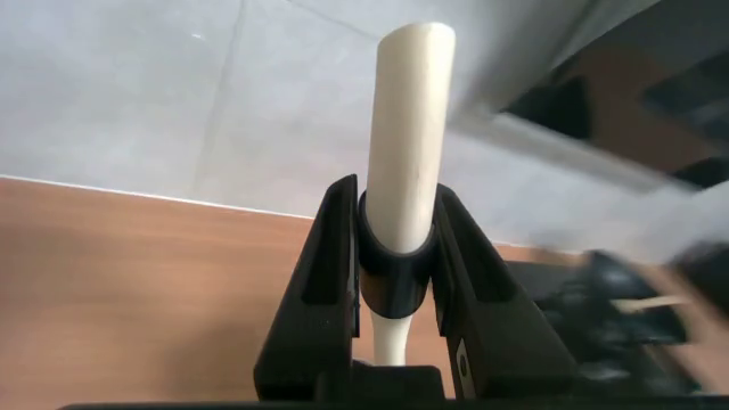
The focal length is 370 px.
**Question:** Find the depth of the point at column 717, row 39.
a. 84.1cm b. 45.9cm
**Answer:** b

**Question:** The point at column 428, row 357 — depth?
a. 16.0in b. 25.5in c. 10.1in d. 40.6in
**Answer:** b

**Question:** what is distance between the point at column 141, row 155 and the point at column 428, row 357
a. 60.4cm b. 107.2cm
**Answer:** a

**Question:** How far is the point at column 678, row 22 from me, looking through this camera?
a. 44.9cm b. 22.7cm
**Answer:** a

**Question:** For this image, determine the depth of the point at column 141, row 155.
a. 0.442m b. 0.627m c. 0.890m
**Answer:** b

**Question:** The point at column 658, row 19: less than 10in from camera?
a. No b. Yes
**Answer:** a

